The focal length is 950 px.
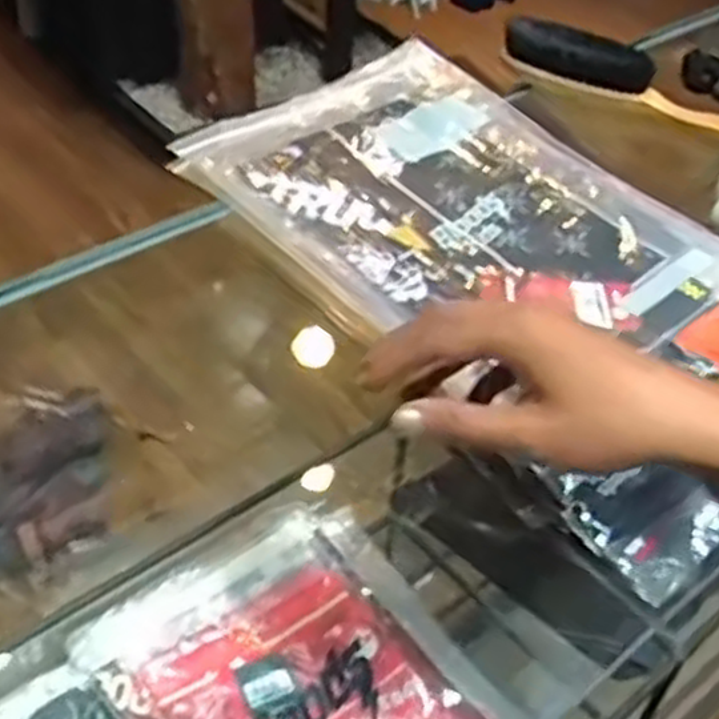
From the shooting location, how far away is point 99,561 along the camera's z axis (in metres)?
1.699

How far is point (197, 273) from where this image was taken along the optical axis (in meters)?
2.308

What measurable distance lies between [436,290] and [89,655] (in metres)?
0.468

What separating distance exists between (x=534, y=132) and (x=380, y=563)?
1.471 feet

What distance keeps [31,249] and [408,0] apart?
1.274 meters

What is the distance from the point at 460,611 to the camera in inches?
42.05

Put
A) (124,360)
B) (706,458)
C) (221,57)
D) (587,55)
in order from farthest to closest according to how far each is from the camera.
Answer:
(221,57) → (124,360) → (587,55) → (706,458)

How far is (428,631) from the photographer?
89.2 cm

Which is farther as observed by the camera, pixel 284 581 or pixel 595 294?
pixel 284 581

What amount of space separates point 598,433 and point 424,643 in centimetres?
49.3

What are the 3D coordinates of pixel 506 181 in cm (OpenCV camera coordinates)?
(10.4, -12.5, 66.7)

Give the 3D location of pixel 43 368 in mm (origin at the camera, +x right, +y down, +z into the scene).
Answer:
(-675, 19, 2063)

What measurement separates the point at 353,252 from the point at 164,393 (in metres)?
1.503

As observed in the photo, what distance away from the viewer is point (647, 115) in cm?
75.8

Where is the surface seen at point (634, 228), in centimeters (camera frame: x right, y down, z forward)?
(18.9, -9.0, 64.5)

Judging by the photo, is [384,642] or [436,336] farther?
[384,642]

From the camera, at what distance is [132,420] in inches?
76.03

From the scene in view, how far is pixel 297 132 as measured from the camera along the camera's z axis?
70.2 centimetres

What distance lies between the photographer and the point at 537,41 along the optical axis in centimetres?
77.1

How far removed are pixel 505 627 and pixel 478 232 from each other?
56.4 cm

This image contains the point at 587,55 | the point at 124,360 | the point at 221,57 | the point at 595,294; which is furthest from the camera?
the point at 221,57

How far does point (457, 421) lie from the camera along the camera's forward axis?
436 millimetres
